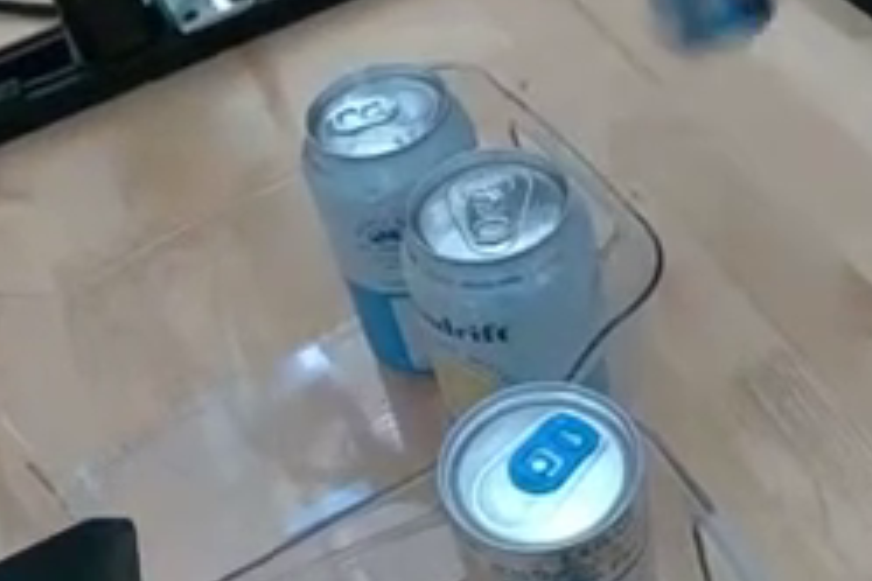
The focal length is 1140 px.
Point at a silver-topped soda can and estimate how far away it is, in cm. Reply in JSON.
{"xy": [390, 127], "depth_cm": 40.4}
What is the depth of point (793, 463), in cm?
43.2
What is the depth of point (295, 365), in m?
0.518
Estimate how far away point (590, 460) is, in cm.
28.8
